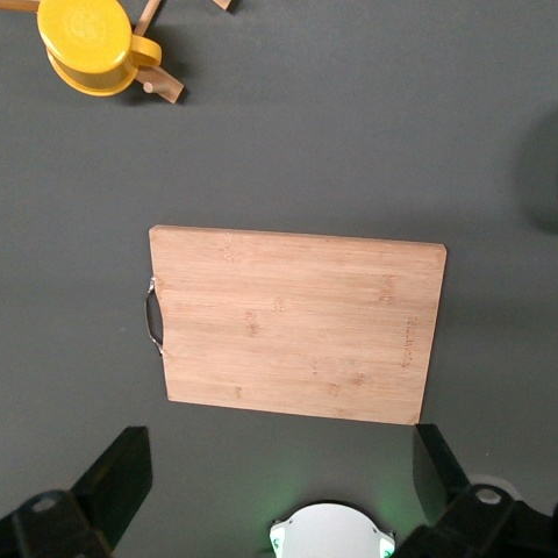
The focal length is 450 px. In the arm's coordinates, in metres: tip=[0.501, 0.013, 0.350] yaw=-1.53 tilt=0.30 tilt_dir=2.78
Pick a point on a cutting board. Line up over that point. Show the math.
Cutting board: pixel (298, 323)
Going straight down, the gripper lands at: (340, 224)
Gap right in the picture ≈ -0.049 m
Gap up in the picture ≈ -0.117 m
Picture right, in the arm's axes = (cos(yaw), sin(yaw)) = (cos(-1.53), sin(-1.53)) = (0.041, -0.999)
Picture up, in the arm's axes = (-sin(yaw), cos(yaw)) = (0.999, 0.041)
Move = gap right × picture right + gap up × picture up = -0.049 × (0.041, -0.999) + (-0.117) × (0.999, 0.041) = (-0.119, 0.044) m
Target = tip + move = (0.501, 0.013) + (-0.119, 0.044) = (0.382, 0.057) m
Distance to move = √((-0.119)² + 0.044²) = 0.127 m
Lined up before the move (within 0.02 m)? 0.127 ≥ 0.02, so no
